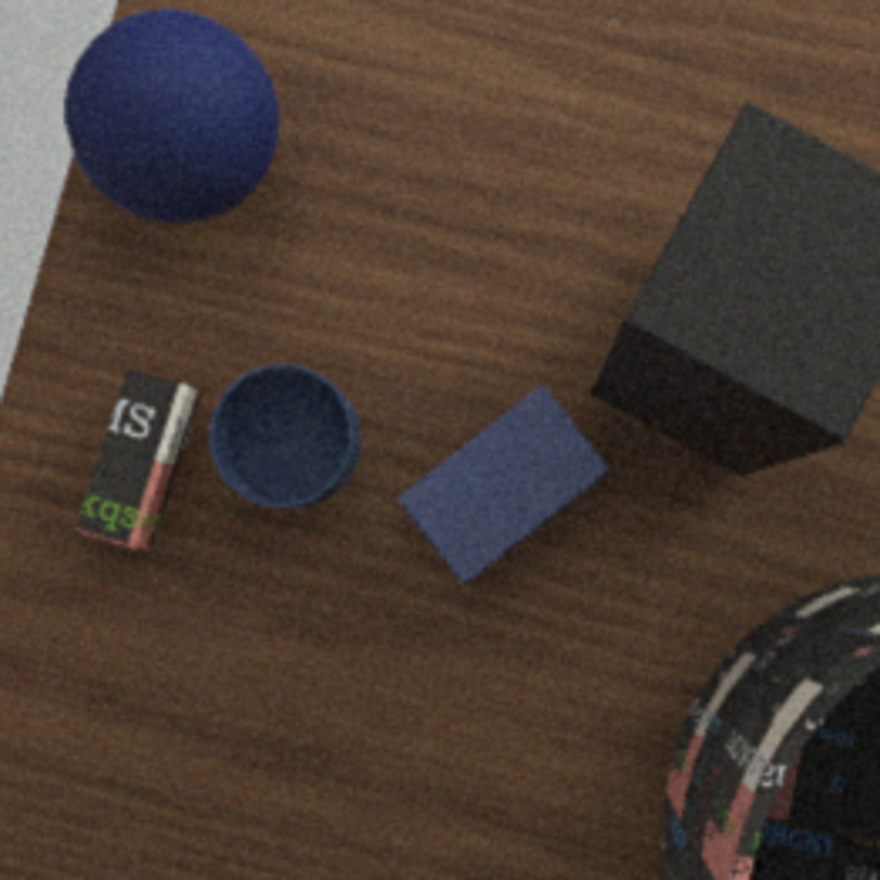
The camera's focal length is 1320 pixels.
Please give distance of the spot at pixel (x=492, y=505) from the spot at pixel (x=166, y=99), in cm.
16.0 cm
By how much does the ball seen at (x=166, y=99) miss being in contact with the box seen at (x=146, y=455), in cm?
4.8 cm
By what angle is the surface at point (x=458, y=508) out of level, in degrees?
0°
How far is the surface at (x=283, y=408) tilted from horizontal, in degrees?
0°
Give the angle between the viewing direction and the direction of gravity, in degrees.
6°
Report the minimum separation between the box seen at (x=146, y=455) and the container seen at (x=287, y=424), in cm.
1.2 cm
